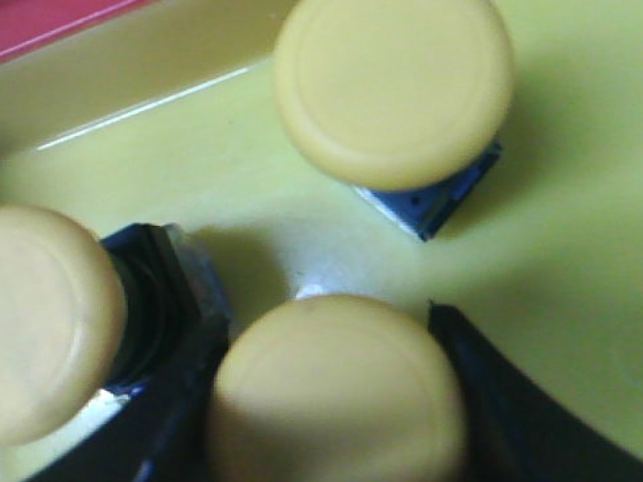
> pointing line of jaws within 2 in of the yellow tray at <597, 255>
No.
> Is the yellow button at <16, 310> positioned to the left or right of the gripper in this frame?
Left.
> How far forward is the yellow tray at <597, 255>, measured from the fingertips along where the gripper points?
About 50 mm.
